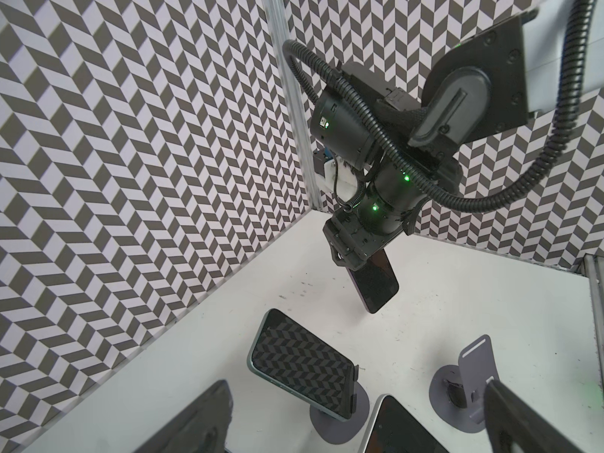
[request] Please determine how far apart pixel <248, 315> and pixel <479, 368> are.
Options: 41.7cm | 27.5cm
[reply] 41.7cm
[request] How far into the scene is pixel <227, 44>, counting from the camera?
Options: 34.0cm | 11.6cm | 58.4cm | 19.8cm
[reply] 58.4cm
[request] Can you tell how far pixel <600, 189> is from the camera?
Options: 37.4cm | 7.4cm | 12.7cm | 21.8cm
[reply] 37.4cm
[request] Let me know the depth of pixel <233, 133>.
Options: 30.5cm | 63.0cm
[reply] 63.0cm
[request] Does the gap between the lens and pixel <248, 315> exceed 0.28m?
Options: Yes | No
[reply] Yes
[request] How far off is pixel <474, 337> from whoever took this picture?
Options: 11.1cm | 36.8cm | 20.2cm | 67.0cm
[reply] 36.8cm
